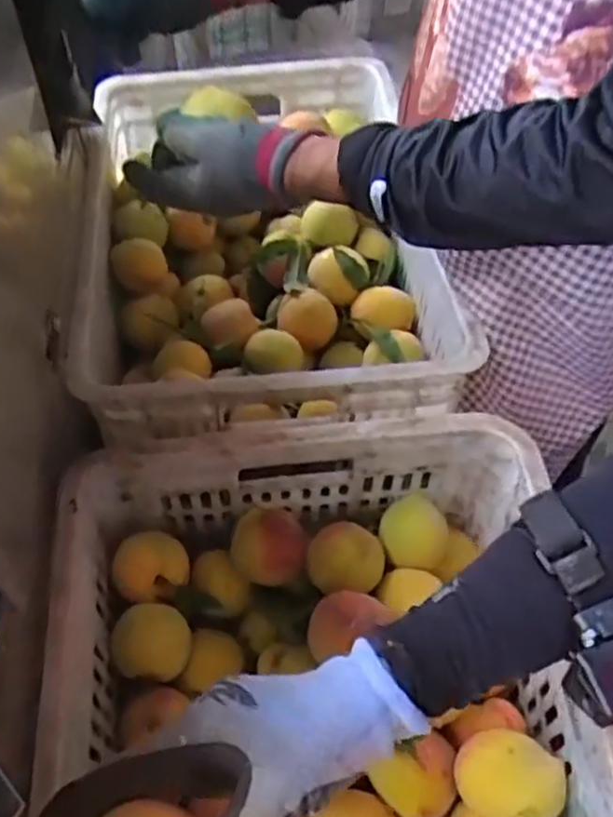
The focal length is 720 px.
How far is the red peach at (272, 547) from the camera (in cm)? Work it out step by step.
Edge pixels: (267, 506), (267, 588)
Actual size ≈ 6.7 cm
Size in pixels = 588 - 506 = 82 px
Distance = focal length * actual size / size in pixels = 720 * 6.7 / 82 = 58.8 cm
